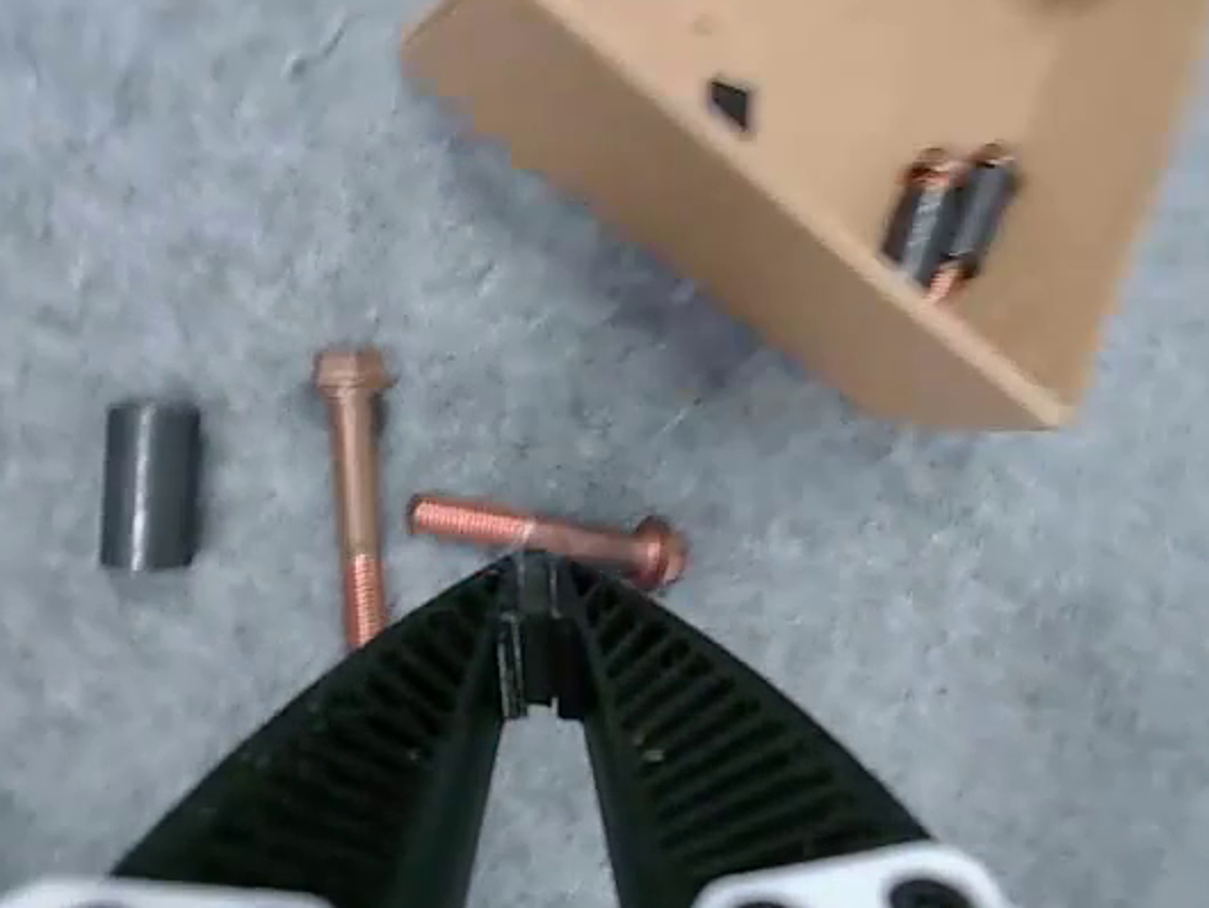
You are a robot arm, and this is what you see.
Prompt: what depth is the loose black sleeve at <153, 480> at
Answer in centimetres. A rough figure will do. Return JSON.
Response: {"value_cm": 21}

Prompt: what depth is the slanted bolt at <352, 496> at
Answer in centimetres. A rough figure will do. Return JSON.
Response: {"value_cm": 23}

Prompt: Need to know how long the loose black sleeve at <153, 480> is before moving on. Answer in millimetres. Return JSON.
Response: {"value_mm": 34}

